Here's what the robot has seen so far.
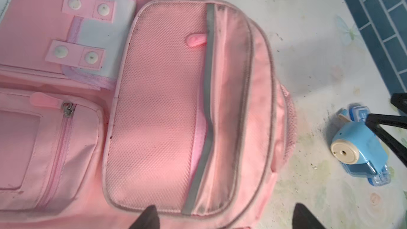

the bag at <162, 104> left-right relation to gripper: left
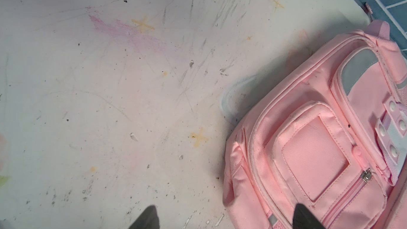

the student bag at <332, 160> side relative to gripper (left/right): right
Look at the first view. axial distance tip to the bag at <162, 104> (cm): 16.2
